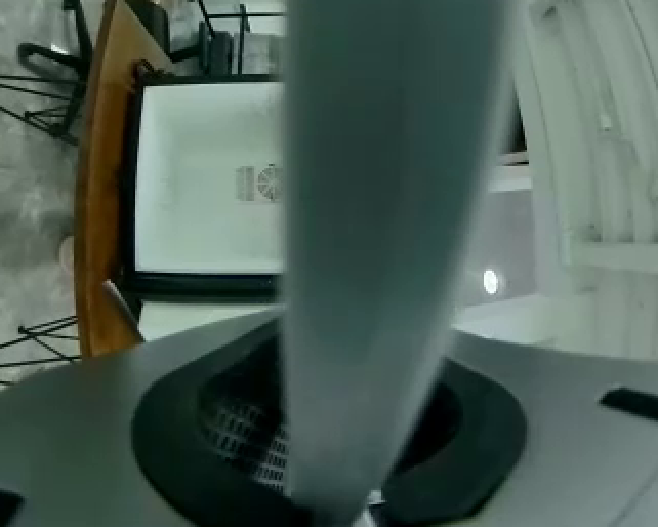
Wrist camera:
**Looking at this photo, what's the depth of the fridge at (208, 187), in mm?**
748

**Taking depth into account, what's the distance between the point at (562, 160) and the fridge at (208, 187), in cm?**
200.1

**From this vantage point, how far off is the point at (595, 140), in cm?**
146.3

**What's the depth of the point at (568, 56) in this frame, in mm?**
1416

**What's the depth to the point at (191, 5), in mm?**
1689

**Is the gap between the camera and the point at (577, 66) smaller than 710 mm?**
nope

